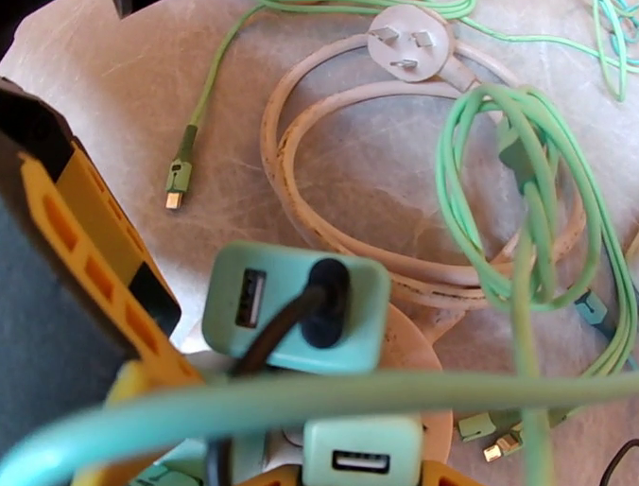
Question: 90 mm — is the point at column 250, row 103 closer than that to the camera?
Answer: nope

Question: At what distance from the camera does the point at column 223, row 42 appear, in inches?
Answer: 7.4 in

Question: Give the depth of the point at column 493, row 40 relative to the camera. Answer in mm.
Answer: 175 mm

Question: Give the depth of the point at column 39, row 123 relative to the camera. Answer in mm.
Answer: 87 mm

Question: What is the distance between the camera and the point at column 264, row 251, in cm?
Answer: 8.8 cm

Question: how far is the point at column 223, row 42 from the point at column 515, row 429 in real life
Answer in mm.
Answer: 232 mm

